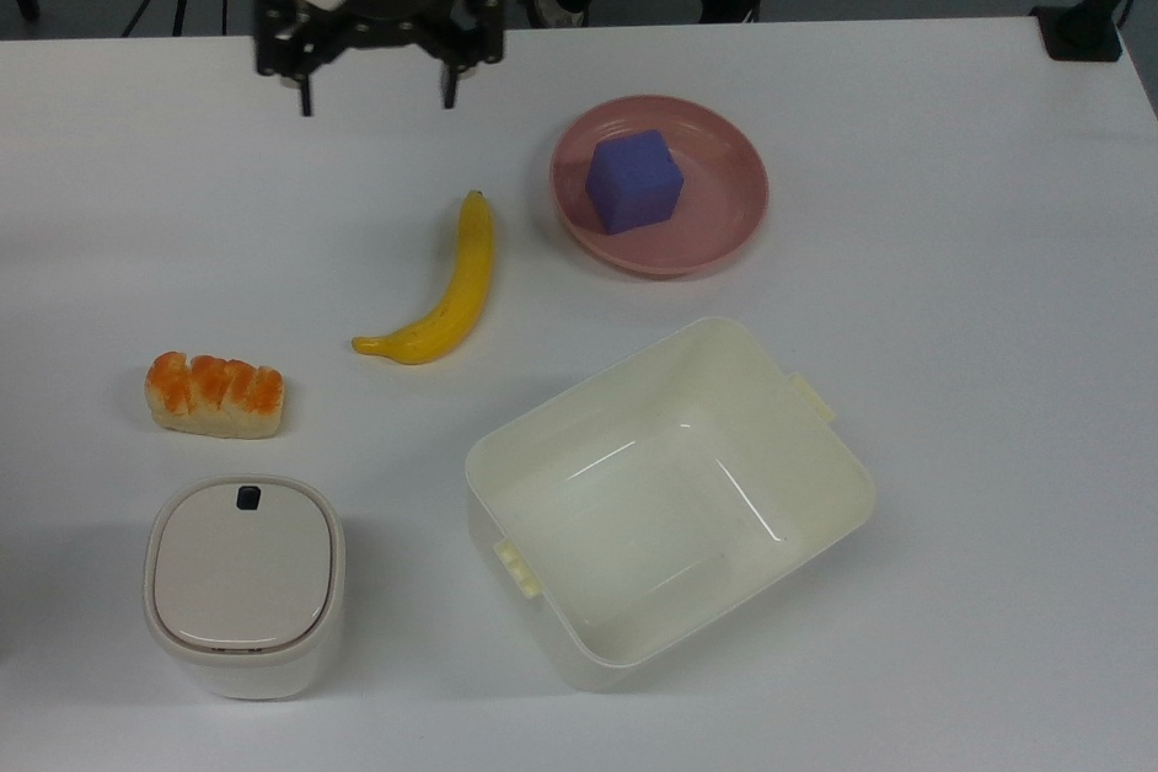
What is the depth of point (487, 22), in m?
0.64
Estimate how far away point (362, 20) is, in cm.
61.8
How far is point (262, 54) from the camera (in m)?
0.64
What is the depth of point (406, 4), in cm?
58.4
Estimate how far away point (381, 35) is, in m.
0.64
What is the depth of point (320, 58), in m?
0.64
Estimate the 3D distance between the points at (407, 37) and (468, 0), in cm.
4.1
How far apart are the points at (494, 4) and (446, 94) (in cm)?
8.1
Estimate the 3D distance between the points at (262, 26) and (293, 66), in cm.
3.9
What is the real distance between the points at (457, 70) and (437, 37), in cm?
3.9
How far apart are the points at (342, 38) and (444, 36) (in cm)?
6.3
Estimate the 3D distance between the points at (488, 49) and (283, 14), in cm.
12.5
